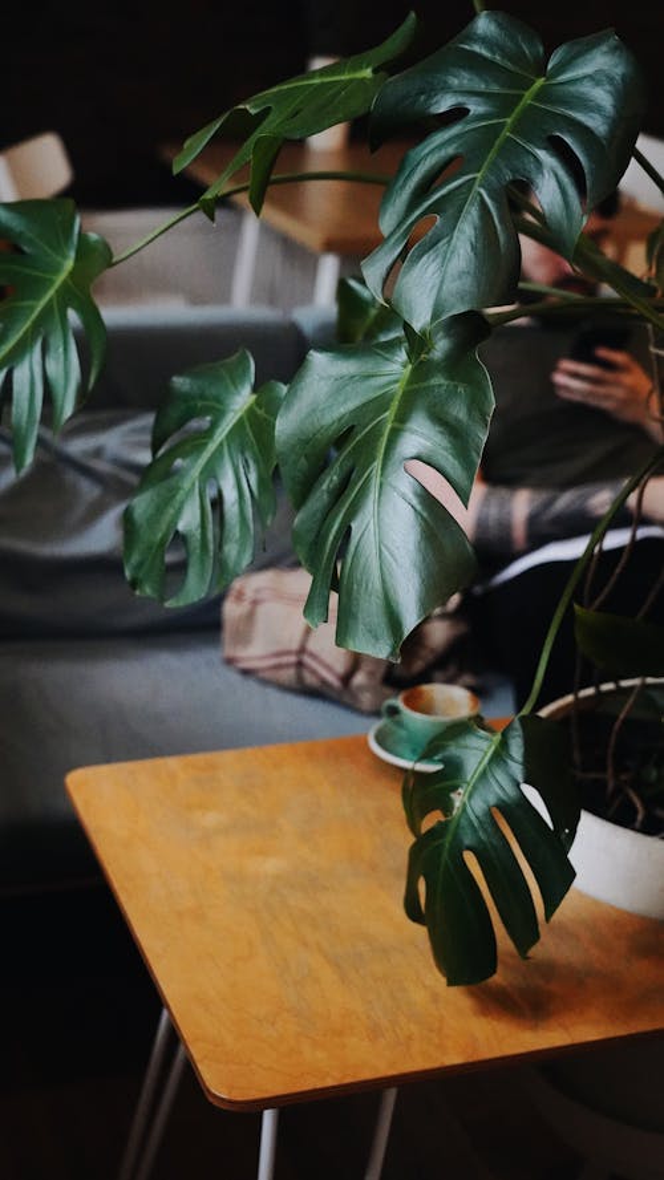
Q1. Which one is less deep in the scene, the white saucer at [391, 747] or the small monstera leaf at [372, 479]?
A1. small monstera leaf

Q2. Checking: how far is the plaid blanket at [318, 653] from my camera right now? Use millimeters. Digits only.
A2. 3650

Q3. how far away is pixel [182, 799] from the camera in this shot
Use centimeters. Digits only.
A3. 284.8

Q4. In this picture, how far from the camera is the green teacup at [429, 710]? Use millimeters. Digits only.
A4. 2999

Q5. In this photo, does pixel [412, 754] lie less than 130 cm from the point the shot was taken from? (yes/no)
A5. no

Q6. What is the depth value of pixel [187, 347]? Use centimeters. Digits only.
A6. 403.7

